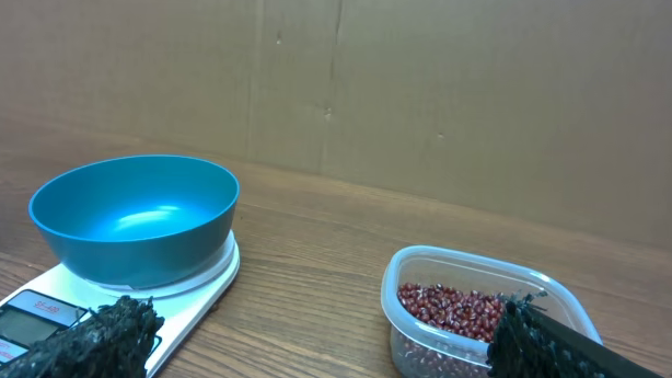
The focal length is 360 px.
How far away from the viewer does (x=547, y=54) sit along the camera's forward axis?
0.502 metres

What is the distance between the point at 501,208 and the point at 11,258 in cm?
66.3

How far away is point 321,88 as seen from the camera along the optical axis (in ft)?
1.963

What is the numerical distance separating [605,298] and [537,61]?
1.063 ft

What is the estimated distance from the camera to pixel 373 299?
1.229ft

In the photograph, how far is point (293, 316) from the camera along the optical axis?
34.0cm

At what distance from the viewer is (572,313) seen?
11.39 inches

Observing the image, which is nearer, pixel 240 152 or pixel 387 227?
pixel 387 227

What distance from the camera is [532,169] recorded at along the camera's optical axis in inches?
22.24

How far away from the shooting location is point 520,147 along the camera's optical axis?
55.7 centimetres

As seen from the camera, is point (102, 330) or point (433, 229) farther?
point (433, 229)

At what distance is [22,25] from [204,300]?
764mm

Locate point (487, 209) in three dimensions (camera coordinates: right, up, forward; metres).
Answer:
(0.257, -0.035, 0.606)

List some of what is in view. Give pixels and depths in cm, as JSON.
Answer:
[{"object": "bowl", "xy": [135, 216], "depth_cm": 37.6}, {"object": "cardboard wall", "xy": [420, 91], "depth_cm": 56.2}, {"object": "scale", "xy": [36, 315], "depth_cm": 27.9}]

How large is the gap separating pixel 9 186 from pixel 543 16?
78.0 cm

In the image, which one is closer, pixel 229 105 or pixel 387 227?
pixel 387 227

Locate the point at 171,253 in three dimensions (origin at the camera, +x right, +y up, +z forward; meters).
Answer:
(-0.131, -0.051, 0.278)

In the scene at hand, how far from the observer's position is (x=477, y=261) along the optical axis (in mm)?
337
